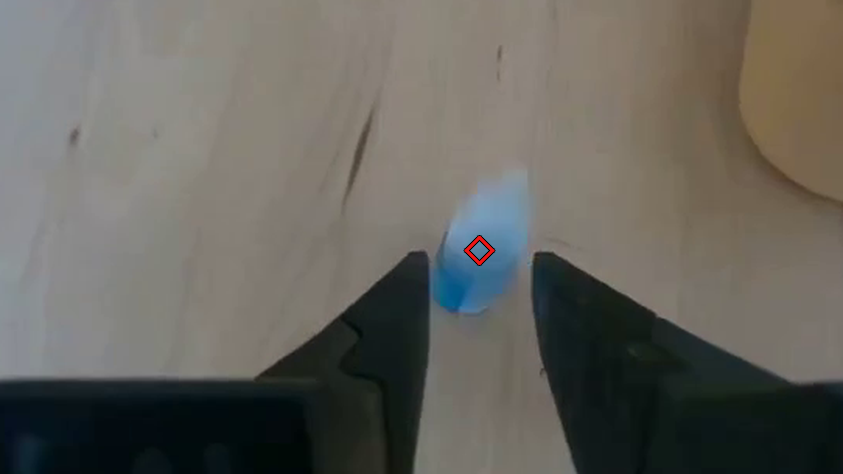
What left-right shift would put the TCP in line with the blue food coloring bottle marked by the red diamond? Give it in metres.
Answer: Right: 0.002m.
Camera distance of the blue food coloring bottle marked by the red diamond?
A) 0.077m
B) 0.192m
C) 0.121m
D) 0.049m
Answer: C
